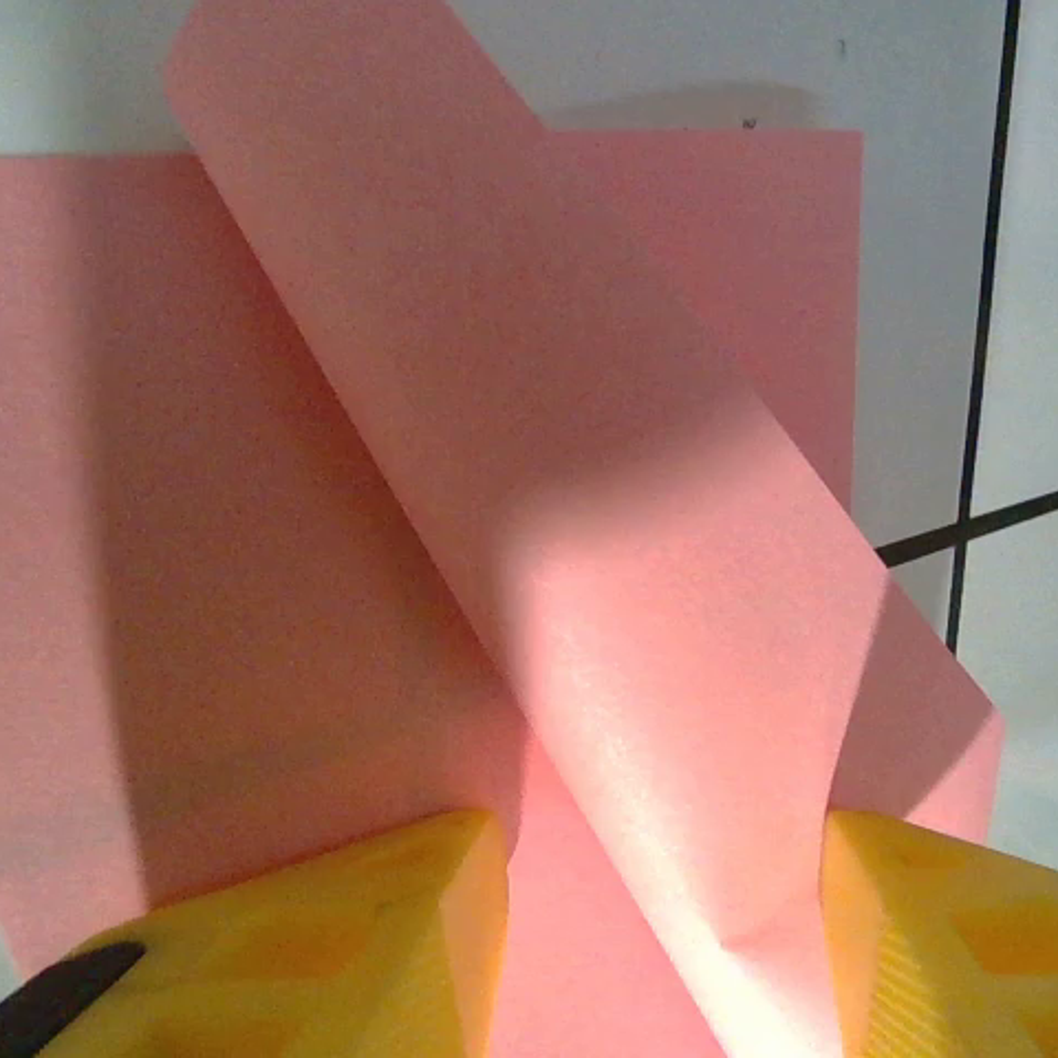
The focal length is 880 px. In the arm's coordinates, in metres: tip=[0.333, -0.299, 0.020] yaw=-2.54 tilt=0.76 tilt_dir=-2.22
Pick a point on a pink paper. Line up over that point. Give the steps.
Pink paper: at (671, 589)
Spot straight below the gripper: (657, 851)
Error right in the picture ≈ -0.007 m
Error up in the picture ≈ 0.034 m
Picture right, in the arm's axes = (cos(yaw), sin(yaw)) = (cos(-2.54), sin(-2.54)) = (-0.824, -0.566)
Picture up, in the arm's axes = (-sin(yaw), cos(yaw)) = (0.566, -0.824)
Move = error right × picture right + error up × picture up = -0.007 × (-0.824, -0.566) + 0.034 × (0.566, -0.824) = (0.025, -0.024) m
New position = tip + move = (0.333, -0.299) + (0.025, -0.024) = (0.358, -0.323) m
Distance to move = √(0.025² + (-0.024)²) = 0.035 m
Lined up to begin with (within 0.02 m)? 0.035 ≥ 0.02, so no
